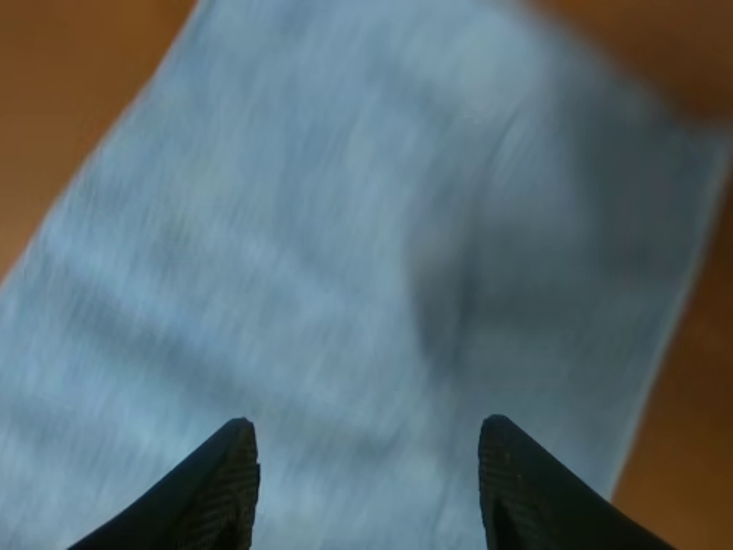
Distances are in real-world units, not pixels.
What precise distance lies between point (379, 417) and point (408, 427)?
0.039ft

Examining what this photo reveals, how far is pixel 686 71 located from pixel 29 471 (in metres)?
0.302

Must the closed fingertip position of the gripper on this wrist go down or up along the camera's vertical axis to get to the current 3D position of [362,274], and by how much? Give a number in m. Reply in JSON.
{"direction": "up", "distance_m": 0.035}

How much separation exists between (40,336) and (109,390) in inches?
1.28

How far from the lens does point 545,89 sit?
19.8 cm

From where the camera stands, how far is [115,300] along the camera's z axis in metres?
0.186

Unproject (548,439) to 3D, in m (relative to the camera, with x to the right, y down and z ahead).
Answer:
(0.072, 0.065, 0.196)

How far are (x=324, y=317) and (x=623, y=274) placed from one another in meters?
0.121

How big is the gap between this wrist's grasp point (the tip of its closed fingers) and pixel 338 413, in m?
0.099

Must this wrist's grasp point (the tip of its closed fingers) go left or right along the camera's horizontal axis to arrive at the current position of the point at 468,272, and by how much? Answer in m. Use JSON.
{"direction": "right", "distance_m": 0.041}

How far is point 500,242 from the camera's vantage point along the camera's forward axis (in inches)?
7.71

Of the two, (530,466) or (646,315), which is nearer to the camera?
(530,466)

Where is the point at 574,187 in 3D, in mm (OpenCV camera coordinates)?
(83, -35, 198)

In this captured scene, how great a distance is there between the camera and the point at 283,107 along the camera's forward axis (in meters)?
0.191

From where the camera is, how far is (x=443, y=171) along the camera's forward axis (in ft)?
0.638

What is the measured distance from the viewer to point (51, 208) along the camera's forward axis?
18.5 cm

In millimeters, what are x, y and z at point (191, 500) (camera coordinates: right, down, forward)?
(-23, 29, 63)

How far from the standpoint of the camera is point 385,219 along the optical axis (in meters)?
0.193

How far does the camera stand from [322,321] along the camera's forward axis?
7.52 inches

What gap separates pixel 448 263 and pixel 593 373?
7.3cm

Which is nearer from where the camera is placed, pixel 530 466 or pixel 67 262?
pixel 530 466

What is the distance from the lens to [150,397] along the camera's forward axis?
0.187m

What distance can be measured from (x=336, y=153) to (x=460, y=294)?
0.073 meters

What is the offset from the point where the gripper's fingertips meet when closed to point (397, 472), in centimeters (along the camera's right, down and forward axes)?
(1.3, 4.2, 9.7)
